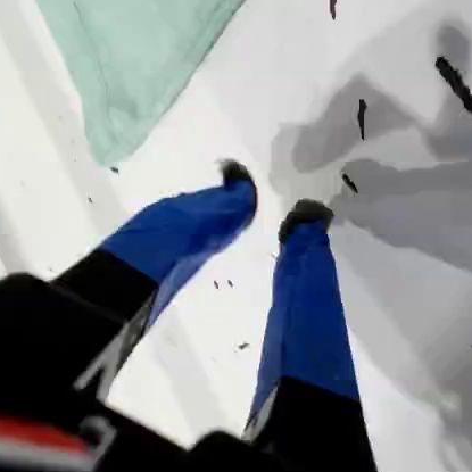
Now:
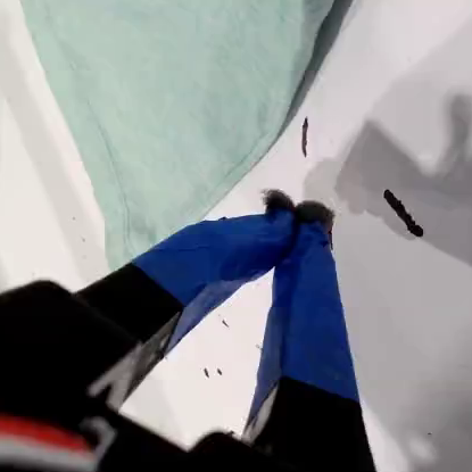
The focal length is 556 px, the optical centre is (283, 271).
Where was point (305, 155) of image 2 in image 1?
[333, 17]
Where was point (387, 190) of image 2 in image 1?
[440, 58]
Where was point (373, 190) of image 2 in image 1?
[421, 58]
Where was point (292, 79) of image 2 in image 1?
out of view
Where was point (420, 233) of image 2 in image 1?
out of view
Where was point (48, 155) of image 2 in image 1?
[29, 44]
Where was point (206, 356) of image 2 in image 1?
[216, 267]
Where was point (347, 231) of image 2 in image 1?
[385, 113]
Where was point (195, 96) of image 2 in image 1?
out of view
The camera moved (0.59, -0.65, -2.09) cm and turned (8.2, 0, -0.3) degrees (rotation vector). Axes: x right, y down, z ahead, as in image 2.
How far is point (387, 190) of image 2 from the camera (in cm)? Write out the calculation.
Match in image 1: (440, 58)
Lens distortion: small
Without the rotation = (440, 58) rotated by (-8.2, 0, 0.3) degrees = (434, 146)
Disparity in x = 434 − 387 = 47 px
Pixels from centre = 434 − 283 = 151 px
Depth = (focal length × move right − pixels from centre × move ahead) ÷ disparity = (556 × 0.59 − 151 × (-2.09)) ÷ 47 = (328.04 − (-315.59)) ÷ 47 = 643.63 ÷ 47 = 13.7 cm
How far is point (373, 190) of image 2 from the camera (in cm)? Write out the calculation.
Match in image 1: (421, 58)
Lens distortion: small
Without the rotation = (421, 58) rotated by (-8.2, 0, 0.3) degrees = (416, 146)
Disparity in y = 146 − 190 = -44 px
Pixels from centre = 146 − 271 = -125 px
Depth = (focal length × move down − pixels from centre × move ahead) ÷ disparity = (556 × (-0.65) − (-125) × (-2.09)) ÷ (-44) = (-361.4 − 261.25) ÷ (-44) = -622.65 ÷ (-44) = 14.2 cm
